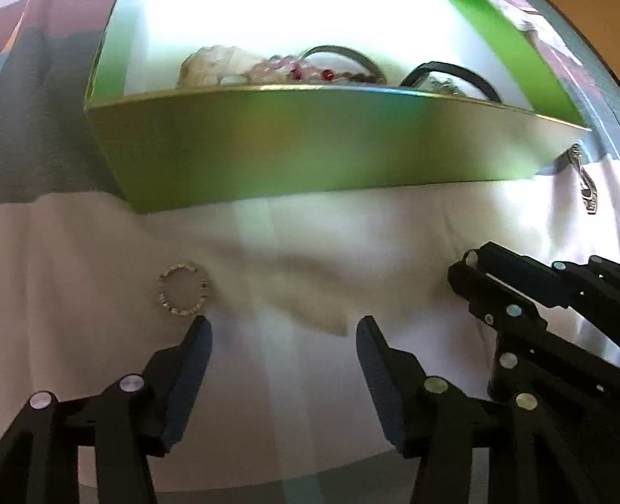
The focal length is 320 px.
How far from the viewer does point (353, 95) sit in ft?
0.304

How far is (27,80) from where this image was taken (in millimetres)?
127

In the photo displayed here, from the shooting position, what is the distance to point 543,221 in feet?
0.660

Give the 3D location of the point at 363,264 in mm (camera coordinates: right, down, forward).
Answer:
(25, 6, 150)

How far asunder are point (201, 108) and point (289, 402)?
0.111 meters

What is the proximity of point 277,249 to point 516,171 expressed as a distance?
0.174 m

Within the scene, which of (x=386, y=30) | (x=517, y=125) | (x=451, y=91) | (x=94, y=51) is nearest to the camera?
(x=517, y=125)

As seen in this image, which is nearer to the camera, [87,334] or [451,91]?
[87,334]

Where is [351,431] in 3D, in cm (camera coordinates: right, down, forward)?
(1.9, 7.6, 12.3)

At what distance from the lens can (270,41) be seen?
188 mm

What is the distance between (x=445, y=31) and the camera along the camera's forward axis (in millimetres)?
246

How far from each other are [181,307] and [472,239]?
0.519ft

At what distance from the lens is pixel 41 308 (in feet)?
0.339

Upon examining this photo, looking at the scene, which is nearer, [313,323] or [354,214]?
[313,323]

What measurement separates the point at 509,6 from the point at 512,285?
671 millimetres

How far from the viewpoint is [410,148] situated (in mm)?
134

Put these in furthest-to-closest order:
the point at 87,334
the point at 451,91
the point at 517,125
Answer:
1. the point at 451,91
2. the point at 517,125
3. the point at 87,334

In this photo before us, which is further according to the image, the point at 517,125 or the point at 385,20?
the point at 385,20

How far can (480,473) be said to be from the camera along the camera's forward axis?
0.125 meters

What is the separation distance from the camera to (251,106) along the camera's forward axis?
0.088 m

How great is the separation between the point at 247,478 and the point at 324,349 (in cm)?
6.5

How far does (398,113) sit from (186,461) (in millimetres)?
155

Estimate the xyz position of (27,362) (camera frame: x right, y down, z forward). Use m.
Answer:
(-0.120, 0.050, 0.094)
